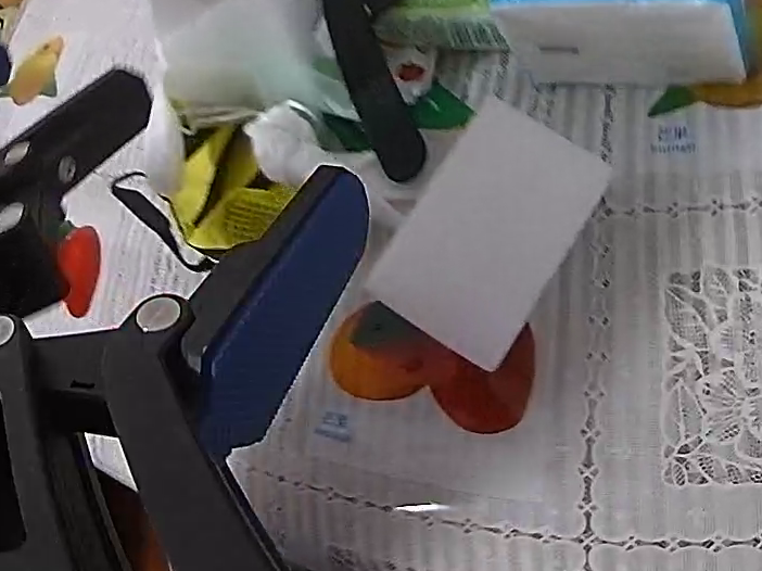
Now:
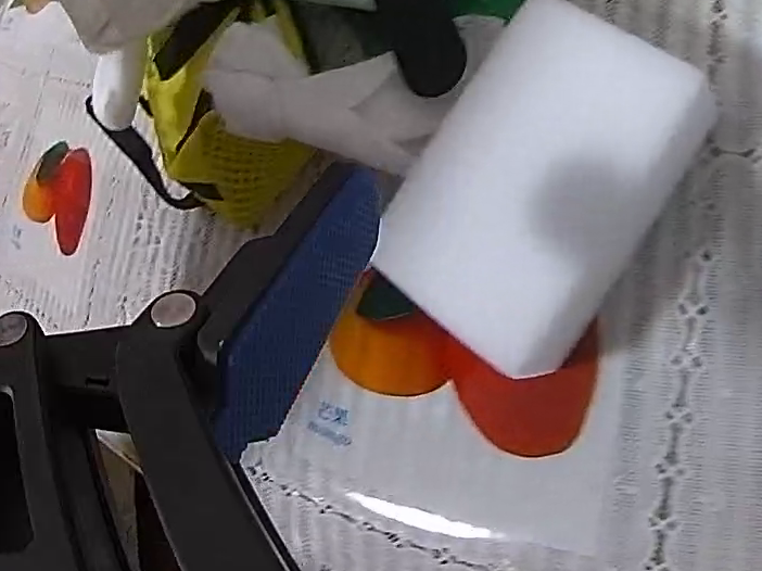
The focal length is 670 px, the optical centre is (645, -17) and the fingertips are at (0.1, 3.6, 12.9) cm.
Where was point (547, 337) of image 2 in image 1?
[498, 340]
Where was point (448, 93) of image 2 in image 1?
[416, 179]
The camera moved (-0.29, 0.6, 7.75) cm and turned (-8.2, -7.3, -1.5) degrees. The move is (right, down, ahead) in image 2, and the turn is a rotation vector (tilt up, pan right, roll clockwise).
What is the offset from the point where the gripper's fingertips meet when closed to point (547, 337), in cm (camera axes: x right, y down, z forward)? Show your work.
Match in image 1: (498, 340)
Lens distortion: too large to triangulate
Estimated depth ≈ 12.7 cm
Right of the camera ≈ -2.1 cm
Down from the camera ≈ 7.5 cm
From the fingertips = (right, down, depth) - fingertips = (-2.1, 7.5, 12.7) - (0.1, 3.6, 12.9) = (-2.2, 3.9, -0.2) cm
Would closing now pinch that exact spot? no
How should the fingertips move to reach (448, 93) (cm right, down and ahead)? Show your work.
Match in image 1: (416, 179)
Lens distortion: too large to triangulate
Estimated depth ≈ 17.8 cm
Right of the camera ≈ -5.5 cm
Down from the camera ≈ 3.0 cm
From the fingertips = (right, down, depth) - fingertips = (-5.5, 3.0, 17.8) - (0.1, 3.6, 12.9) = (-5.6, -0.6, 4.9) cm
Would closing now pinch that exact spot? no
